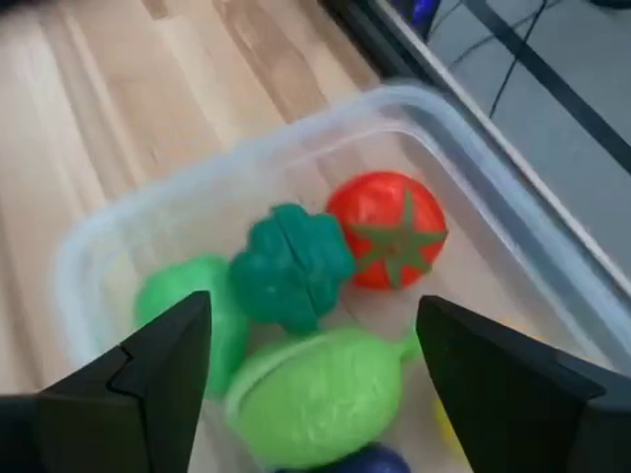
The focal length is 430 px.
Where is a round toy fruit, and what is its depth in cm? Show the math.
Location: (314, 393)
Edge pixels: (227, 418), (401, 382)
Apparent size = √((401 − 227)² + (418 − 382)²) = 178 px
Actual size ≈ 6.9 cm
Distance = focal length × actual size / apparent size = 430 × 6.9 / 178 = 16.7 cm
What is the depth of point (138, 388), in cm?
6.1
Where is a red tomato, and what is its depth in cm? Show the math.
Location: (384, 208)
Edge pixels: (370, 173), (412, 283)
Apparent size = √((412 − 370)² + (283 − 173)²) = 118 px
Actual size ≈ 5.1 cm
Distance = focal length × actual size / apparent size = 430 × 5.1 / 118 = 18.6 cm
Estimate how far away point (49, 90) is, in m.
0.271
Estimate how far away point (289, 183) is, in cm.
24.3
